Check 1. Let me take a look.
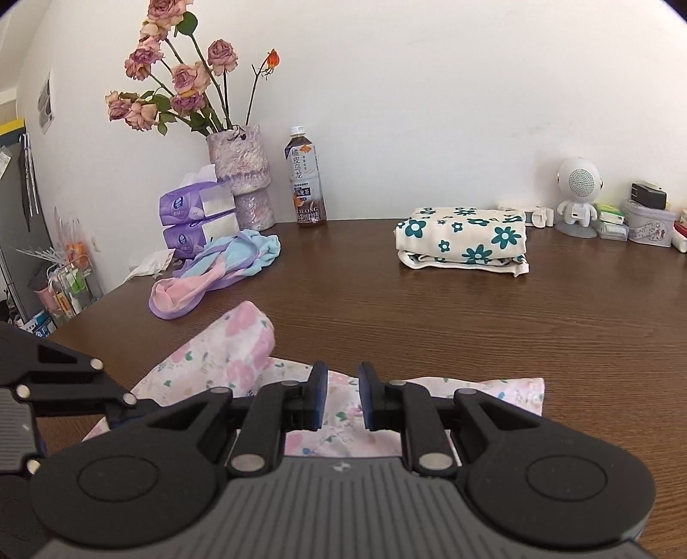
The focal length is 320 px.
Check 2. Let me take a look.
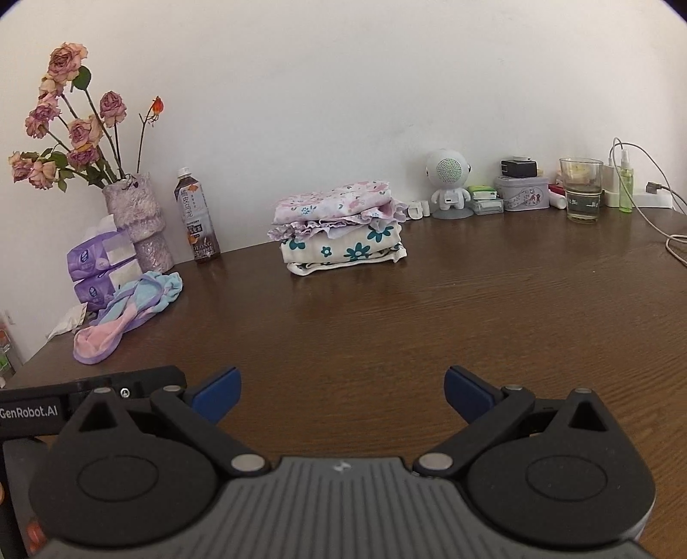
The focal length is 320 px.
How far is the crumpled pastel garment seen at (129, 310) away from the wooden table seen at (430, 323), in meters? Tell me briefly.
Around 0.410 meters.
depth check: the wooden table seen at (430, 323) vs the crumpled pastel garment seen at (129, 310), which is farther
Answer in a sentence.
The crumpled pastel garment is farther.
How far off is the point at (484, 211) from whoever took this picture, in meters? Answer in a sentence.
It's about 0.552 meters away.
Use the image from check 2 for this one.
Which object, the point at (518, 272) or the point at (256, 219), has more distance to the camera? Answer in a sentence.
It's the point at (256, 219).
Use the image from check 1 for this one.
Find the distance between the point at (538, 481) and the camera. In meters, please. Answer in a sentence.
The point at (538, 481) sits about 0.044 meters away.
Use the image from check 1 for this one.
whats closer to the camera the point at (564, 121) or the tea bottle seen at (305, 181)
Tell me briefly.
The point at (564, 121), I think.
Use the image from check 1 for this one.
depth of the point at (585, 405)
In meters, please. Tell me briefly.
Approximately 0.167 meters.
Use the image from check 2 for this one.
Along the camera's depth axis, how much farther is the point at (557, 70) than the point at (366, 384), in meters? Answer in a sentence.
Depth difference is 0.229 meters.
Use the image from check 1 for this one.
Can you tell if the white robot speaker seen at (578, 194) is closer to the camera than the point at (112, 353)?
no
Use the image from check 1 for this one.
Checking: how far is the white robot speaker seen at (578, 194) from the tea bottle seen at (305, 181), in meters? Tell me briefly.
0.507 meters
